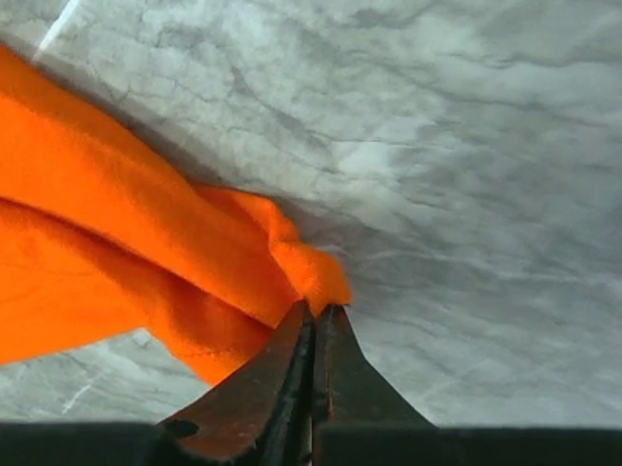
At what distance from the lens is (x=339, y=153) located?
0.468ft

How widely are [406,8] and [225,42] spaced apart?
40mm

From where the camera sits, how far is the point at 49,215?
17.5 centimetres

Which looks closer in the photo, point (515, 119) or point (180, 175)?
point (515, 119)

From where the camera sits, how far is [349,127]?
0.451 ft

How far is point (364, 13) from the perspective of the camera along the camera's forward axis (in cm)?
12.1

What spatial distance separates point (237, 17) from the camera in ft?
0.42

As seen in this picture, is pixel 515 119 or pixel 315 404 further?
pixel 515 119

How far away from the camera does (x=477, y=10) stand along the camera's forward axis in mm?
115

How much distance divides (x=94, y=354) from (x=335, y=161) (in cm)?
12.9

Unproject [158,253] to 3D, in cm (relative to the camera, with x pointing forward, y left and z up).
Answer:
(16.3, 4.0, -0.5)

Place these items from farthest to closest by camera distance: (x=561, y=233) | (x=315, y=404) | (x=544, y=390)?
(x=544, y=390) → (x=561, y=233) → (x=315, y=404)

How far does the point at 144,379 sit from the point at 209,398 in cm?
14.5

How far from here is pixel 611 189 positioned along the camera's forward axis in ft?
0.43

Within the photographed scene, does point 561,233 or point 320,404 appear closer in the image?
point 320,404

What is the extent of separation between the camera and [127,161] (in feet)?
0.50

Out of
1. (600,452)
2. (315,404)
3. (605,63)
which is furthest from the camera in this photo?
(605,63)

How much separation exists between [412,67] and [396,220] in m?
0.04

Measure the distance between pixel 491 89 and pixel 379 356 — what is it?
91 millimetres

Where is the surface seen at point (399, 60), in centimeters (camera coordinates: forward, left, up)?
(12.5, -1.8, 3.5)

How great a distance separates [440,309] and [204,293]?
0.217 feet

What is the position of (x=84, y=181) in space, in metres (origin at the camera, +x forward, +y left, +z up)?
(0.156, 0.056, 0.013)

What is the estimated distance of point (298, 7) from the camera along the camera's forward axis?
12.3 cm
